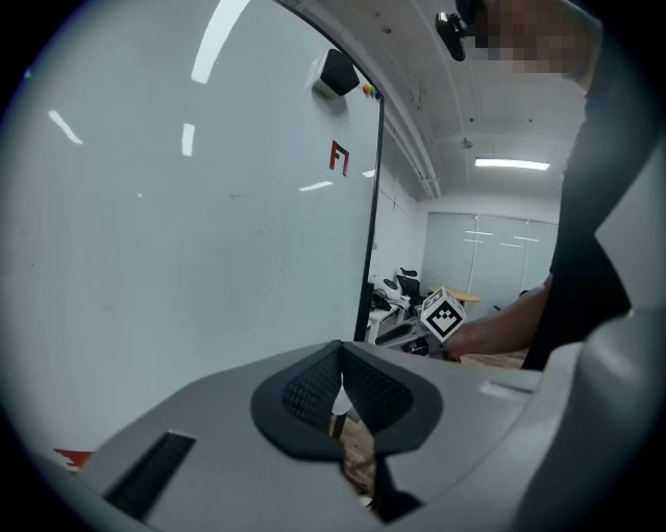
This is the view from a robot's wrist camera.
1. Depth check: which is nearer the camera, pixel (279, 362) or pixel (220, 251)?
Options: pixel (279, 362) | pixel (220, 251)
pixel (279, 362)
2. Okay, pixel (395, 348) versus pixel (306, 294): which one's closer to the camera?
Options: pixel (395, 348) | pixel (306, 294)
pixel (306, 294)
3. closer to camera: pixel (418, 221) or pixel (292, 284)?
Options: pixel (292, 284) | pixel (418, 221)
pixel (292, 284)
